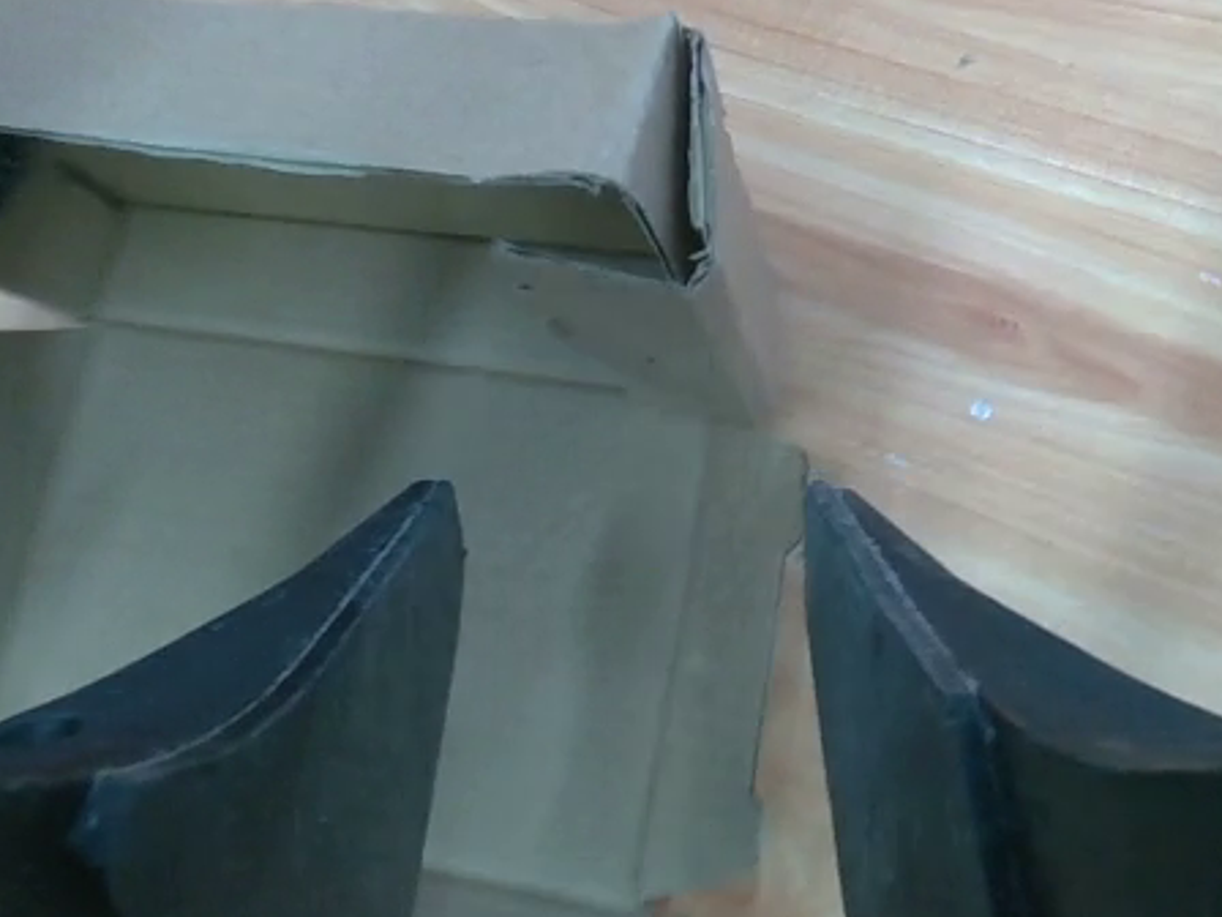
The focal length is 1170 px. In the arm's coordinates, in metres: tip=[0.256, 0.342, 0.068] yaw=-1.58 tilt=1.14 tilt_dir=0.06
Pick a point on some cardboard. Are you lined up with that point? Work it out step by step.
Cardboard: pixel (375, 222)
Where the gripper would land if it went straight down: (649, 566)
Gap right in the image: about -0.051 m
Gap up in the image: about 0.065 m
Image right, in the arm's axes = (cos(yaw), sin(yaw)) = (cos(-1.58), sin(-1.58)) = (-0.009, -1.000)
Image up, in the arm's axes = (-sin(yaw), cos(yaw)) = (1.000, -0.009)
Move = gap right * image right + gap up * image up = -0.051 * (-0.009, -1.000) + 0.065 * (1.000, -0.009) = (0.065, 0.050) m
New position = tip + move = (0.256, 0.342) + (0.065, 0.050) = (0.321, 0.392) m
Length of the move = sqrt(0.065^2 + 0.050^2) = 0.082 m
Lined up (within 0.02 m)? 0.082 >= 0.02, so no
